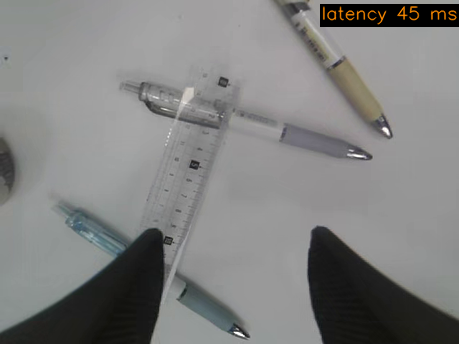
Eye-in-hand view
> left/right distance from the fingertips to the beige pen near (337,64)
right: 55 millimetres
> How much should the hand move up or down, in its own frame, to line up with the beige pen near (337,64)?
up: 53 millimetres
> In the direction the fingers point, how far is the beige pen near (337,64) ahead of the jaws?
97 millimetres
